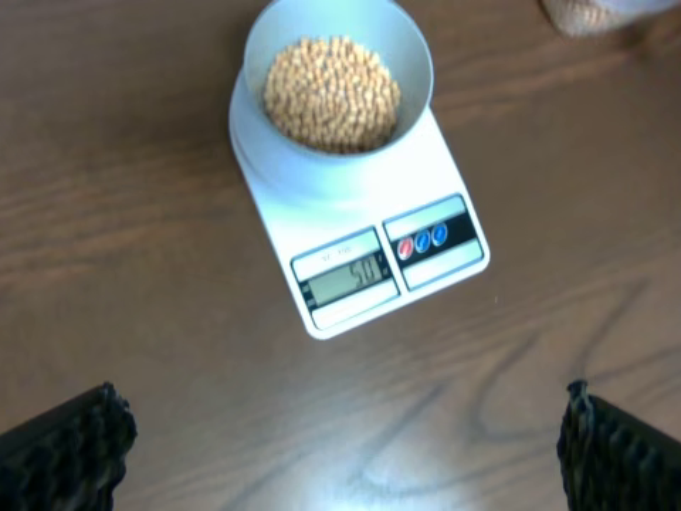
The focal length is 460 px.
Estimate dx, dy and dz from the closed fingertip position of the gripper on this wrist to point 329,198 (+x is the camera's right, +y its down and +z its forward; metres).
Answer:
(-0.008, -0.073, 0.220)

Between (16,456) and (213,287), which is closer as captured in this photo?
(16,456)

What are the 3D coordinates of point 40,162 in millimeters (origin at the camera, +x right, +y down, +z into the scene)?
(-218, -67, 337)

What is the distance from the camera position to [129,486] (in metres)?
0.31

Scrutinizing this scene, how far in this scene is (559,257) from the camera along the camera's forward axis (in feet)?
1.24

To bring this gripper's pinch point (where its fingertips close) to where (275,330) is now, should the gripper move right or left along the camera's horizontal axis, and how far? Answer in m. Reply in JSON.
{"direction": "left", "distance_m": 0.049}

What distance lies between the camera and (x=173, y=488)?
0.32m

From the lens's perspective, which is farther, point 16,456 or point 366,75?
point 366,75

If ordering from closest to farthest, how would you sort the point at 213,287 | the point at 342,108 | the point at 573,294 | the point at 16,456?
the point at 16,456 → the point at 342,108 → the point at 213,287 → the point at 573,294

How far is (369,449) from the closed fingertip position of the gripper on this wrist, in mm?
265

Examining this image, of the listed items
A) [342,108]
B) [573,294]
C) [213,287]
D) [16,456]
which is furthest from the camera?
[573,294]

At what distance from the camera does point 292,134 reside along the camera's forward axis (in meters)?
0.31

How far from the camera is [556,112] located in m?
0.40

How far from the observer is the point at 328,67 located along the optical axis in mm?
323

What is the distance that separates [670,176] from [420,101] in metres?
0.27

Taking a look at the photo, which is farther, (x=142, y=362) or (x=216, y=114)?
(x=216, y=114)

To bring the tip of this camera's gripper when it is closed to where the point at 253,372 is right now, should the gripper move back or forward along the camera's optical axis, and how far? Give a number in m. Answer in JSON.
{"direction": "forward", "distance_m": 0.239}

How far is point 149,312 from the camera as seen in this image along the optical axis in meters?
0.33

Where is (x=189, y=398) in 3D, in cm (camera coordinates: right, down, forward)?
(-10.6, 10.0, 32.6)

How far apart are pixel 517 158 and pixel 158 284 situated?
0.997 ft

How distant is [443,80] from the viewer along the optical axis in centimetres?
38.9

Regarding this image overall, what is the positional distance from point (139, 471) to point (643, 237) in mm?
439

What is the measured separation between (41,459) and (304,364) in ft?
0.89

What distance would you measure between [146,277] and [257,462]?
0.15 m

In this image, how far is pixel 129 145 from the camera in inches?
13.66

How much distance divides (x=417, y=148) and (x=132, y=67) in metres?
0.23

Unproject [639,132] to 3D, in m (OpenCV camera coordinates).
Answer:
(0.270, -0.111, 0.407)
